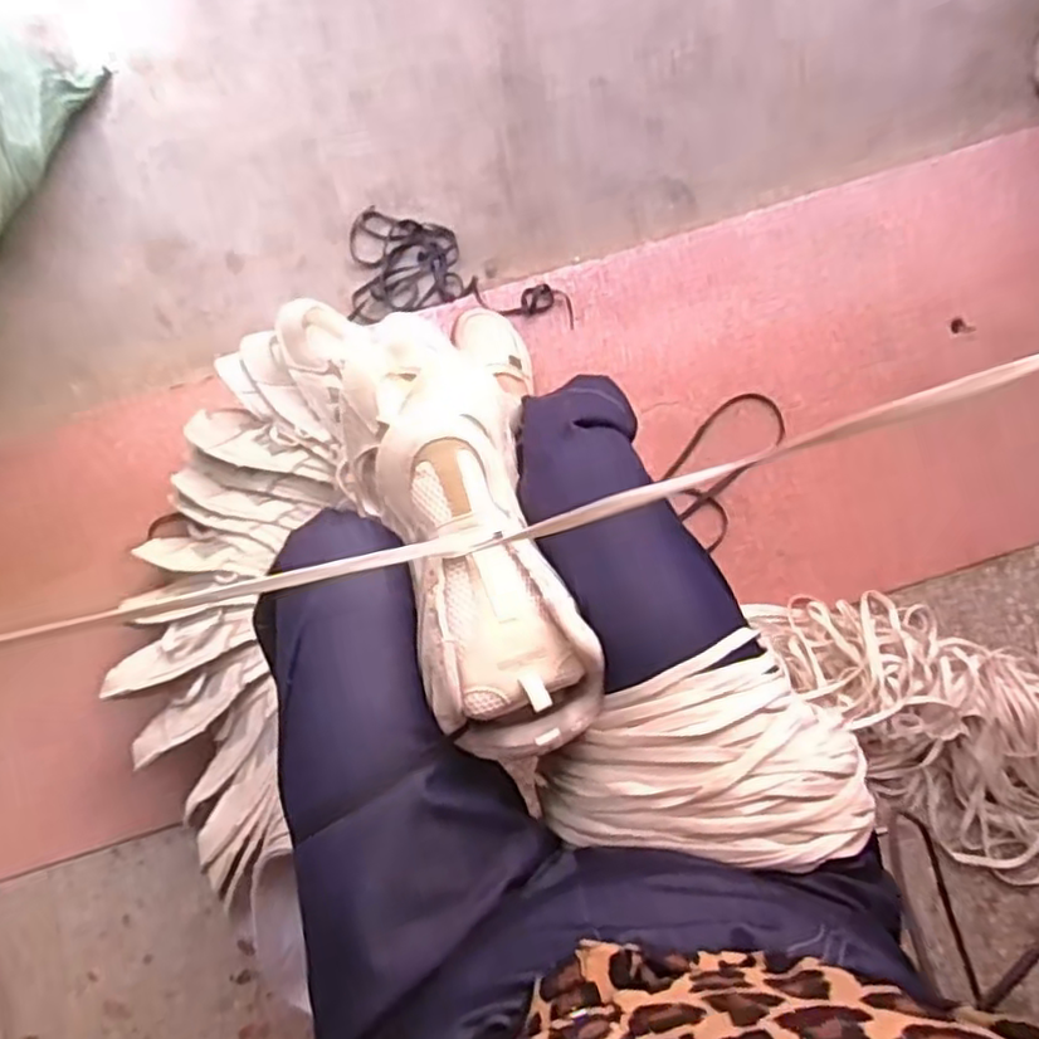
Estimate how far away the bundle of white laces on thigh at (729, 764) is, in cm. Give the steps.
Edge pixels: (540, 795), (873, 797)
True span ≈ 20.4 cm
Apparent span = √((873 − 540)² + (797 − 795)²) = 333 px
Focal length ≈ 790 px
Depth = focal length × true span ÷ apparent span = 790 × 20.4 ÷ 333 = 48.4 cm
